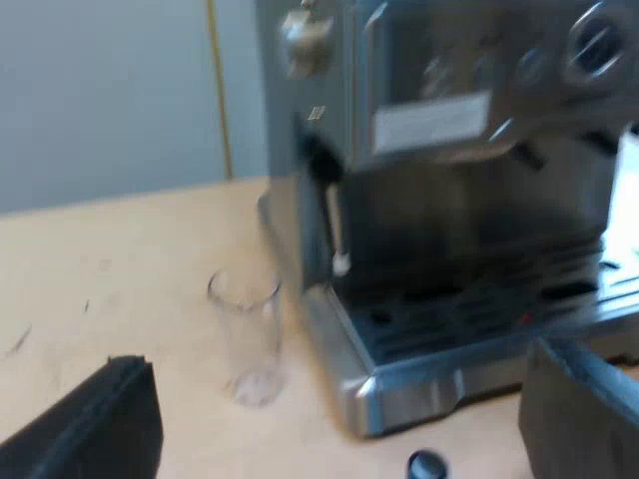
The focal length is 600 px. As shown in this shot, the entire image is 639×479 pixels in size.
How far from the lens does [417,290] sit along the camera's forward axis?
1.706 ft

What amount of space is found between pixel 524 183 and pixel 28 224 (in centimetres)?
56.1

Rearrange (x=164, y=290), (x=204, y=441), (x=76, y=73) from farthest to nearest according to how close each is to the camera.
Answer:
1. (x=76, y=73)
2. (x=164, y=290)
3. (x=204, y=441)

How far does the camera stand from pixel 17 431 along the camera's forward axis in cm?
47.3

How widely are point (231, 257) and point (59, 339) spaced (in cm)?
18.9

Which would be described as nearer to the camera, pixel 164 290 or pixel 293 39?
pixel 293 39

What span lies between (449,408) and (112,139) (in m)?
0.72

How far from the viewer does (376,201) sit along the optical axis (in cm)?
49.9

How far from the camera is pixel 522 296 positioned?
1.678ft

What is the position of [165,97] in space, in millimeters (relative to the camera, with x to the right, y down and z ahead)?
(-255, -247, 956)

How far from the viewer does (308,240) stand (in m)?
0.50

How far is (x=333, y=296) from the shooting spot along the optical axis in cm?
51.4

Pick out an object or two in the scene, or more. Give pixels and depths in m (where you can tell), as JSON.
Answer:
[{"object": "espresso machine", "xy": [439, 150], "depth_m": 0.357}, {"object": "clear measuring glass", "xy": [245, 334]}]

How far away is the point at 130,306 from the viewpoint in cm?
59.6

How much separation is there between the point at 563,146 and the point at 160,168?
0.69 m

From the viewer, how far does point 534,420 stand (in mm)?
116

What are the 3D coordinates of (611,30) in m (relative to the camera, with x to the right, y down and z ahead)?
(0.164, -0.130, 0.352)

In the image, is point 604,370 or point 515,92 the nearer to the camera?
point 604,370
